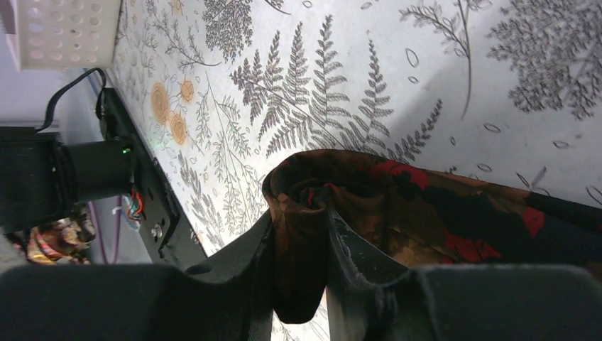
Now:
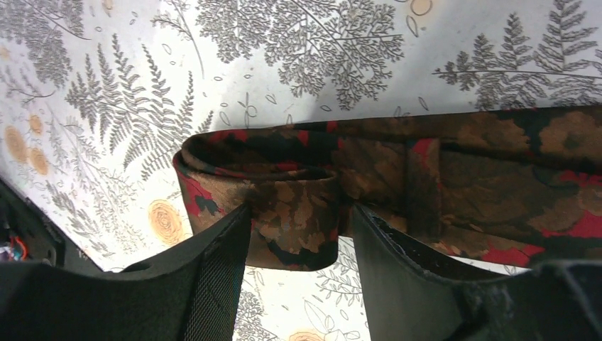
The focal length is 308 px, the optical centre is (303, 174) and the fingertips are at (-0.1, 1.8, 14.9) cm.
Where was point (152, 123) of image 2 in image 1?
[342, 146]
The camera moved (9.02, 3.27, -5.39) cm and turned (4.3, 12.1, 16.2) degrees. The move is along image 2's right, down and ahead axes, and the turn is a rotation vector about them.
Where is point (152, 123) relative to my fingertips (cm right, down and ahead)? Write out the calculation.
Match in image 1: (342, 146)
Lens distortion: small
With the camera's turn undone = (342, 146) rotated by (-4.3, -12.1, -16.2) degrees = (271, 168)
Disparity in x = 271 - 152 = 119 px
Pixels from centre = 271 - 303 = -32 px
Depth = (focal length * move right - pixels from centre * move ahead) / disparity = (308 * 9.02 - (-32) * (-5.39)) / 119 = (2778.16 - 172.48) / 119 = 2605.68 / 119 = 21.9 cm
Right of the camera = (x - centre x) * depth / focal length = (152 - 303) * 21.9 / 308 = -10.7 cm
Down from the camera = (y - centre y) * depth / focal length = (123 - 174) * 21.9 / 308 = -3.6 cm
Offset = (right, down, depth) - fingertips = (-10.7, -3.6, 21.9) - (-0.1, 1.8, 14.9) = (-10.6, -5.4, 7.0) cm
Between the fingers? no
